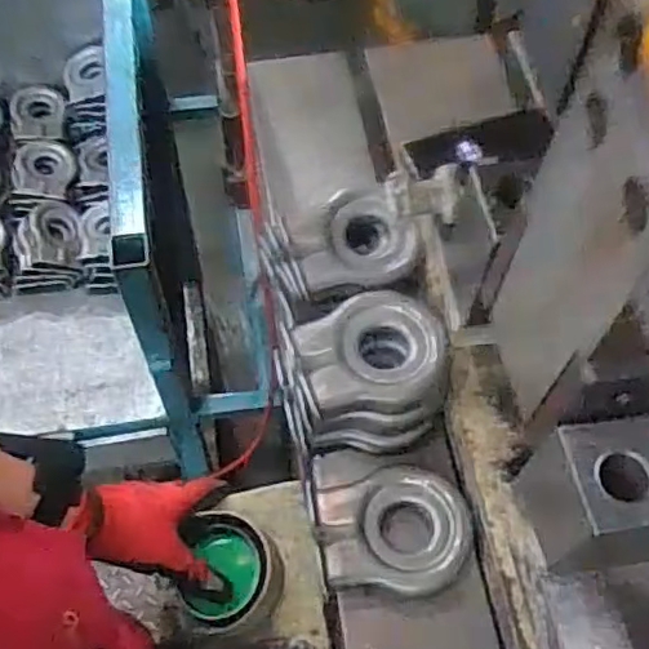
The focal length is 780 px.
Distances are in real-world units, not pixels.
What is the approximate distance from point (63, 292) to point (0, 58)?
0.41 m

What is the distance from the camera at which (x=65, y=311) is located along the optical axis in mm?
1174

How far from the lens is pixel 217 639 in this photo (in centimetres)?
59.7

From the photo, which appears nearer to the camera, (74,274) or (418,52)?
(418,52)

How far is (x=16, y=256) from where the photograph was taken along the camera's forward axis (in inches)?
44.84

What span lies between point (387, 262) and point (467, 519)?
21.7cm

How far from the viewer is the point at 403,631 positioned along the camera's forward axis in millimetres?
586

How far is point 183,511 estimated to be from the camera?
0.60 m

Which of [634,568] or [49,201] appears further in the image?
[49,201]

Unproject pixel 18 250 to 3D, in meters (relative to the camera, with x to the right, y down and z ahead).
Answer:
(-0.459, -0.110, 1.147)

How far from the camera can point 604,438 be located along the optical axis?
41.0cm

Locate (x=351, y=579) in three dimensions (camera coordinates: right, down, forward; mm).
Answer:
(20, 191, 582)

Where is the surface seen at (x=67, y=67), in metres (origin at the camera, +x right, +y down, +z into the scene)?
(-0.417, -0.416, 1.243)

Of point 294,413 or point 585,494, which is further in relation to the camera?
point 294,413

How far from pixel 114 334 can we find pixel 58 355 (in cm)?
8.7

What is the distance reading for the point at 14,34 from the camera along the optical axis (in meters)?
1.21

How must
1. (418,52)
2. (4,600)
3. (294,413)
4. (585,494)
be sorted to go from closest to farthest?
1. (4,600)
2. (585,494)
3. (294,413)
4. (418,52)

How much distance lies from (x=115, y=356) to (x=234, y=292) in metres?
0.78

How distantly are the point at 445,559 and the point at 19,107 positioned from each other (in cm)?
103.8

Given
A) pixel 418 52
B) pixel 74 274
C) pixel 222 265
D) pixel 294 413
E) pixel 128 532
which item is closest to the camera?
pixel 128 532

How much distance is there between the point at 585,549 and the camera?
1.595 feet

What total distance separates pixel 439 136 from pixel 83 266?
0.59m

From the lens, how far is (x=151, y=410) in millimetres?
1106
